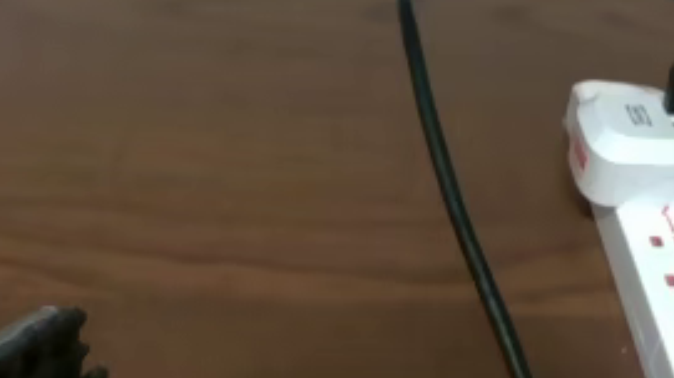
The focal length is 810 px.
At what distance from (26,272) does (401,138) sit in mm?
177

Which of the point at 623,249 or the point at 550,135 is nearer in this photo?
the point at 623,249

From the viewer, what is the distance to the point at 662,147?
325mm

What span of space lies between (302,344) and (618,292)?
0.129 m

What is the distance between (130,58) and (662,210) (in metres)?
0.302

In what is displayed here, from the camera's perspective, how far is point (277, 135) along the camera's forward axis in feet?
1.361

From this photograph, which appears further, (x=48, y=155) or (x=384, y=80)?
(x=384, y=80)

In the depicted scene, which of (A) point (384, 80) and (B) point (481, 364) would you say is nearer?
(B) point (481, 364)

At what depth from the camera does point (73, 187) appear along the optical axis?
0.384 metres

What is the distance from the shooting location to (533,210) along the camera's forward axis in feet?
1.209

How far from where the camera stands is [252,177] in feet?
1.273

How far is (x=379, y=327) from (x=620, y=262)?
0.338 ft

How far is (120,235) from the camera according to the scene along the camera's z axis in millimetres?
359

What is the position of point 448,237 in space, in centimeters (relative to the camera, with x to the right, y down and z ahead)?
(5.0, 2.1, 35.6)

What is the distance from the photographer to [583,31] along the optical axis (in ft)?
1.662

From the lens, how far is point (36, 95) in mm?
442

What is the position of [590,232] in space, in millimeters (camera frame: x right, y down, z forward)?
(115, 20, 356)
